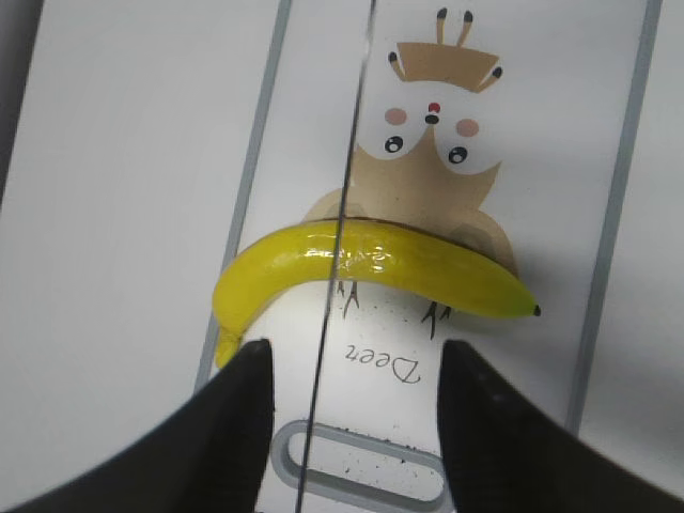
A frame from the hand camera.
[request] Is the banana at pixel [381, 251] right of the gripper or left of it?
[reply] right
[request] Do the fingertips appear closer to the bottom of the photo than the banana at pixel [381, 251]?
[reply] yes
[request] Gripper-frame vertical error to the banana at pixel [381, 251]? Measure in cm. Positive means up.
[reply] -3.2
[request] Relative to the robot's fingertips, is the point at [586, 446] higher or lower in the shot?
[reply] lower
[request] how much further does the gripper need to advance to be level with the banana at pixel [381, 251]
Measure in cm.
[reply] 16.3
